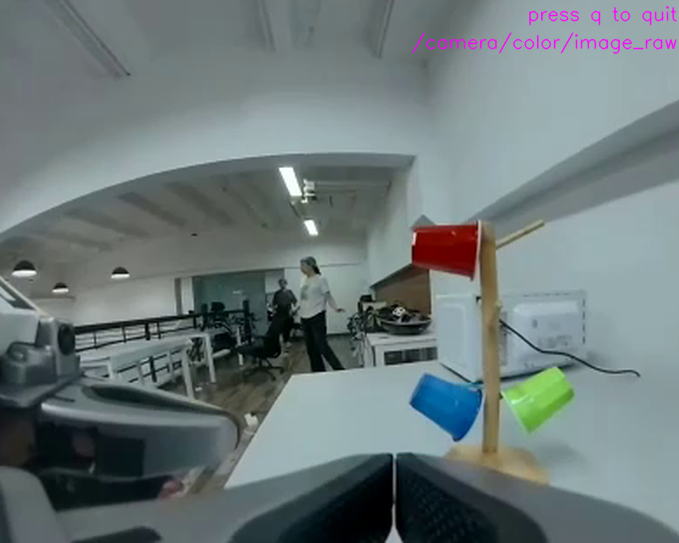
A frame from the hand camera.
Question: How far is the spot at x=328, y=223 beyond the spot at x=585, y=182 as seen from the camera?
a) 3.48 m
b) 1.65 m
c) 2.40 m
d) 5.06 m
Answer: d

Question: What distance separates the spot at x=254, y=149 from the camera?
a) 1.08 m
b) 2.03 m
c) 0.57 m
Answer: b

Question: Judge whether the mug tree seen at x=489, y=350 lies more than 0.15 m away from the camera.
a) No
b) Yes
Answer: b

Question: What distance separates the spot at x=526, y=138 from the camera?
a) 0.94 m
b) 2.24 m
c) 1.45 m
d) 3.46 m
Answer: a

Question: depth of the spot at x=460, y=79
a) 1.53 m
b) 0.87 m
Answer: a

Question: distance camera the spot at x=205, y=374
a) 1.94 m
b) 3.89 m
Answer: b

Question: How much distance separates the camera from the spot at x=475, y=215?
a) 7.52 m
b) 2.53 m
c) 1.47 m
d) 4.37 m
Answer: c

